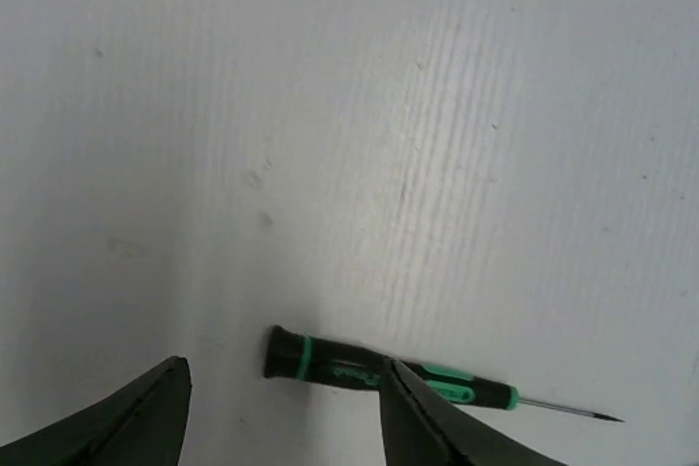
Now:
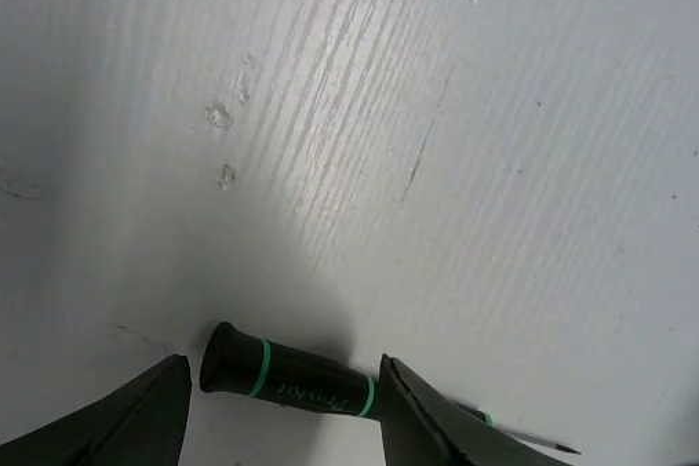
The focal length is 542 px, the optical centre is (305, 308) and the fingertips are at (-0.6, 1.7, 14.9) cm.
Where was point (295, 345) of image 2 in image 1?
[336, 341]
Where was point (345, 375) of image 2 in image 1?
[379, 361]
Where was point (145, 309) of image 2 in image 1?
[219, 322]
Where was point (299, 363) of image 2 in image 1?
[337, 351]
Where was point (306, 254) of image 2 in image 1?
[331, 268]
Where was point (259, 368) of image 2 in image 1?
[300, 360]
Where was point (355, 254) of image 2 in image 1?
[369, 263]
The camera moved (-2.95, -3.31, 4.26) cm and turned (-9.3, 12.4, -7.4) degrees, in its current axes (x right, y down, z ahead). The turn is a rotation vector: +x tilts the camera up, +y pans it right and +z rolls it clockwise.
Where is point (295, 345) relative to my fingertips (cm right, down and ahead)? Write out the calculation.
In image 1: (336, 341)
Lens distortion: small
Corrected for the turn = (336, 341) rotated by (9.3, -12.4, 7.4) degrees = (219, 249)
Parallax in y = 249 - 345 = -96 px
Pixels from centre = 249 - 308 = -59 px
Depth = (focal length * move down - pixels from centre * move ahead) / parallax = (542 * (-3.31) - (-59) * 4.26) / (-96) = (-1794.02 - (-251.34)) / (-96) = -1542.68 / (-96) = 16.1 cm
Right of the camera = (x - centre x) * depth / focal length = (295 - 305) * 16.1 / 542 = -0.3 cm
Down from the camera = (y - centre y) * depth / focal length = (345 - 308) * 16.1 / 542 = 1.1 cm
From the fingertips = (right, down, depth) - fingertips = (-0.3, 1.1, 16.1) - (-0.6, 1.7, 14.9) = (0.3, -0.6, 1.2) cm
Between the fingers? maybe
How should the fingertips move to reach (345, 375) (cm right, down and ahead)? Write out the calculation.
In image 1: (379, 361)
Lens distortion: small
Corrected for the turn = (379, 361) rotated by (9.3, -12.4, 7.4) degrees = (259, 274)
Parallax in y = 274 - 375 = -101 px
Pixels from centre = 274 - 308 = -34 px
Depth = (focal length * move down - pixels from centre * move ahead) / parallax = (542 * (-3.31) - (-34) * 4.26) / (-101) = (-1794.02 - (-144.84)) / (-101) = -1649.18 / (-101) = 16.3 cm
Right of the camera = (x - centre x) * depth / focal length = (345 - 305) * 16.3 / 542 = 1.2 cm
Down from the camera = (y - centre y) * depth / focal length = (375 - 308) * 16.3 / 542 = 2.0 cm
From the fingertips = (right, down, depth) - fingertips = (1.2, 2.0, 16.3) - (-0.6, 1.7, 14.9) = (1.8, 0.3, 1.4) cm
Between the fingers? maybe
